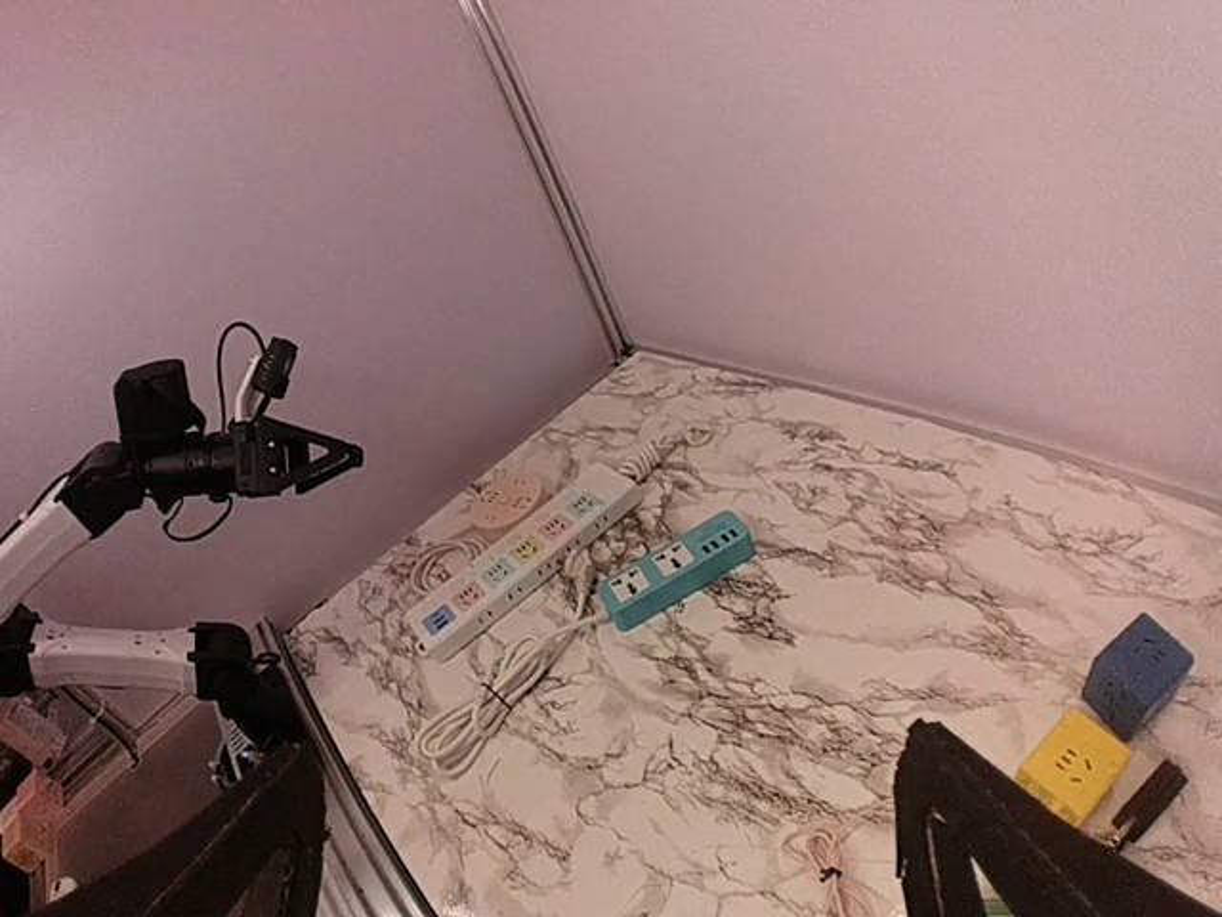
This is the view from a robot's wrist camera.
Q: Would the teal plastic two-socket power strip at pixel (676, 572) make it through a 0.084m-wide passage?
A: yes
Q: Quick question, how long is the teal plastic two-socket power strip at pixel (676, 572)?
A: 15.8cm
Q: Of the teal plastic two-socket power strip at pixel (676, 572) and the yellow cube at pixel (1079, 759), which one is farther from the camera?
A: the teal plastic two-socket power strip
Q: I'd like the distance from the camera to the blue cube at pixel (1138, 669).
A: 32.9cm
